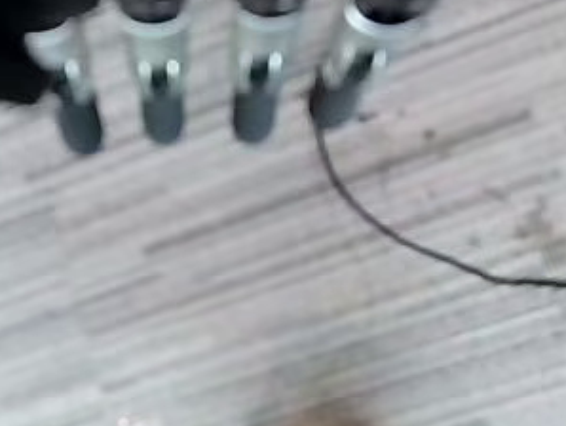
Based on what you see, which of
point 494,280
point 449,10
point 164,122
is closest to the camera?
point 164,122

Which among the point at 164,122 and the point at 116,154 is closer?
the point at 164,122

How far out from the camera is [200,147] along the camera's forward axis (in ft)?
2.145

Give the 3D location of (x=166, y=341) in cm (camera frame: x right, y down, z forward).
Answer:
(-12.5, 13.8, 59.9)

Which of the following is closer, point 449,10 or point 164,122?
point 164,122

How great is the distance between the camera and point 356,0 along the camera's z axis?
11.9cm

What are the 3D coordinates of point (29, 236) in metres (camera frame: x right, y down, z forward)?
(-0.301, 0.026, 0.641)

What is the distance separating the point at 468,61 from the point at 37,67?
62.6 centimetres

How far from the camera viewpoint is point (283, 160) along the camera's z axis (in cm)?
63.9

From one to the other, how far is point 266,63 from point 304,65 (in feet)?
1.748

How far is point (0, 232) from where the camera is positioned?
0.645 meters

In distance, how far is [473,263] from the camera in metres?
0.596

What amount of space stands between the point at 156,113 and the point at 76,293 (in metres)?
0.519

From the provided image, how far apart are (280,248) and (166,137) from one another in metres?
0.446

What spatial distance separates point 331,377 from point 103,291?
262 millimetres

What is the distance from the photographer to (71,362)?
59.7 centimetres

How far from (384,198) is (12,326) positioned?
43.6cm

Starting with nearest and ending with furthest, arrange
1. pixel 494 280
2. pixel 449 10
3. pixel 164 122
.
pixel 164 122, pixel 494 280, pixel 449 10

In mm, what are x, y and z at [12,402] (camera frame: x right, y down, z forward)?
(-304, 214, 589)

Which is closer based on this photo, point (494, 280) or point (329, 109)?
point (329, 109)

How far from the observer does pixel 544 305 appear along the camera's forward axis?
1.931ft

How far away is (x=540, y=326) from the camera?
58.4cm

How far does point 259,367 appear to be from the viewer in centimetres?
58.6
